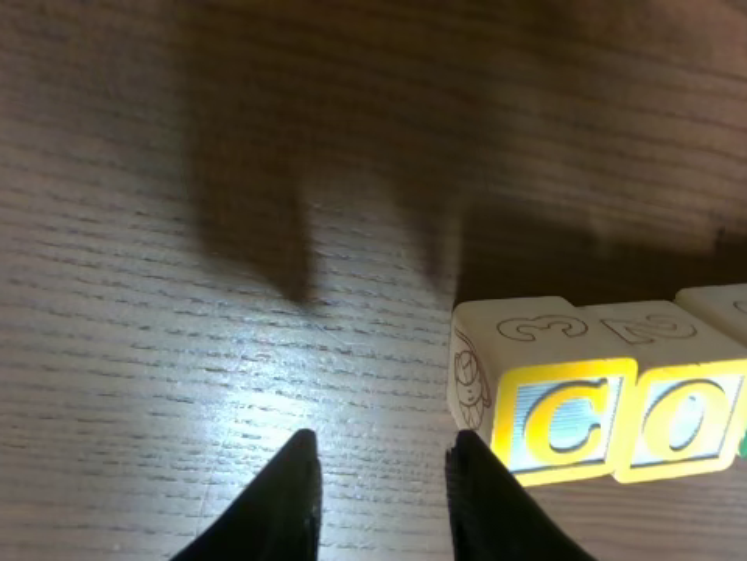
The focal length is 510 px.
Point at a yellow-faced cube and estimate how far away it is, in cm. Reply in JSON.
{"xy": [690, 404], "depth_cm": 10.5}
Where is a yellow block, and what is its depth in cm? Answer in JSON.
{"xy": [557, 441], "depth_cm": 10.4}
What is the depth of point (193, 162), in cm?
10.1
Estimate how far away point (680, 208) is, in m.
0.123
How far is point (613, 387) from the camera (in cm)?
10.1
